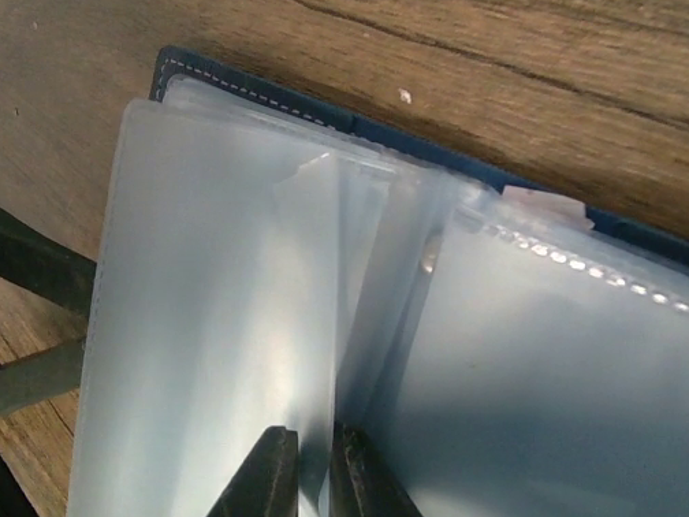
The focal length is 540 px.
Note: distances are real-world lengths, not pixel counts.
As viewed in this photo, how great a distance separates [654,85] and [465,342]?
0.137 feet

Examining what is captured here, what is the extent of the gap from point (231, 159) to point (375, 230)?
0.105 ft

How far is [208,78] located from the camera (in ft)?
0.37

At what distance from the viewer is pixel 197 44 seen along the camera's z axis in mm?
119

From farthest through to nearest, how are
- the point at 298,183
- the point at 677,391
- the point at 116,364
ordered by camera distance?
the point at 116,364 → the point at 298,183 → the point at 677,391

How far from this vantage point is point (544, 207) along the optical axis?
76 mm

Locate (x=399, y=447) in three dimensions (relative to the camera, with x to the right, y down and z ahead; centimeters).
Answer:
(0.9, 3.1, 8.8)

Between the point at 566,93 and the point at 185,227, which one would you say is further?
the point at 185,227

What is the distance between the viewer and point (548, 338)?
74 mm

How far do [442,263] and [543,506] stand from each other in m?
0.04

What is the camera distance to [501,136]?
0.08 meters

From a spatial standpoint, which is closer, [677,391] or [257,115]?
[677,391]

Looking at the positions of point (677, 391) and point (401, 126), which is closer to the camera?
point (677, 391)

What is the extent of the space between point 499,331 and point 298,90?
5.9 cm

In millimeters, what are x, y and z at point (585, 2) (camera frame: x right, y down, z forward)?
(33, -35, 75)

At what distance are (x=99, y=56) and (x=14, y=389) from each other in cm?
9.0

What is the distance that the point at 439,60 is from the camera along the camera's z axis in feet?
0.29

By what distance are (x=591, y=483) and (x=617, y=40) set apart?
5.9 centimetres

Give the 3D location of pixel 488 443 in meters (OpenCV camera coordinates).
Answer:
(0.021, 0.027, 0.079)

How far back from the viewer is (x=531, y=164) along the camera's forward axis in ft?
0.26

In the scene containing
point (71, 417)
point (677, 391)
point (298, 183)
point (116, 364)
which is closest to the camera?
point (677, 391)

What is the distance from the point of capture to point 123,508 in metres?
0.12

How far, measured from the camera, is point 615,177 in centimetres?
7.4
